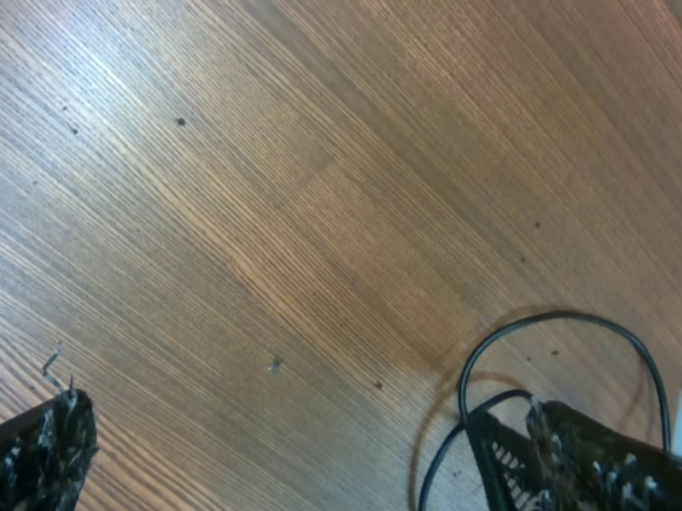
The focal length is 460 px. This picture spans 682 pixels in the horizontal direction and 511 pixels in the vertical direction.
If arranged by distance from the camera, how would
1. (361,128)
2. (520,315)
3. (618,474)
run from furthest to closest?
(520,315) > (361,128) > (618,474)

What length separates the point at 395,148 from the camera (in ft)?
1.06

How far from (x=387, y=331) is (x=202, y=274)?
0.14m

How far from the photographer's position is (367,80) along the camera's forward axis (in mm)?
312

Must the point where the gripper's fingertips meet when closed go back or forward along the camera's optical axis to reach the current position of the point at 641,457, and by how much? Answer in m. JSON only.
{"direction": "back", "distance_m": 0.025}

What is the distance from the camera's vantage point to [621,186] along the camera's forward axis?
37.8cm

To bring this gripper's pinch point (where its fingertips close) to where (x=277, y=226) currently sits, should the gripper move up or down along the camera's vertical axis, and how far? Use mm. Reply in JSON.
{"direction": "up", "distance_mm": 53}

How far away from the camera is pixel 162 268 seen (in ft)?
0.94

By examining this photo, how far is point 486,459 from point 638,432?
22.4cm

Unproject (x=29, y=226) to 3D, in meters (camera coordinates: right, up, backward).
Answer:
(-0.185, 0.017, -0.263)

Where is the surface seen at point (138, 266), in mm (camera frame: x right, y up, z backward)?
(-127, -7, -282)

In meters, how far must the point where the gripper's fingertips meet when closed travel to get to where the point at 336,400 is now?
0.24

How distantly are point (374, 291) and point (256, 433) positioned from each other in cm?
12.8

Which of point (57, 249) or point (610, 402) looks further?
point (610, 402)

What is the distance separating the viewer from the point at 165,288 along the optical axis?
28.8cm

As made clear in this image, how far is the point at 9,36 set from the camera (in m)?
0.25

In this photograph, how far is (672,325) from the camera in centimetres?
40.7

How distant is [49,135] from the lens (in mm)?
262

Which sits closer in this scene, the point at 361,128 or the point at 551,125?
the point at 361,128

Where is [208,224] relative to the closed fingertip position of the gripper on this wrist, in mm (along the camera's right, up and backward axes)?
(-80, 54, -197)

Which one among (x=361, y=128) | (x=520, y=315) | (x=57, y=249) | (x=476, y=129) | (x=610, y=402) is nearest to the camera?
(x=57, y=249)

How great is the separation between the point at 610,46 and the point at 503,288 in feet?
0.67

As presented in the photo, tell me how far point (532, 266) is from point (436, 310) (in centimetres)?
8.5

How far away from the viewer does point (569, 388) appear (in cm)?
38.3

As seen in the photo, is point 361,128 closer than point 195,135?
No

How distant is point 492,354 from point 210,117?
0.876 ft

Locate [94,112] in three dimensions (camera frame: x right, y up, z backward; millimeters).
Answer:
(-147, 85, -267)
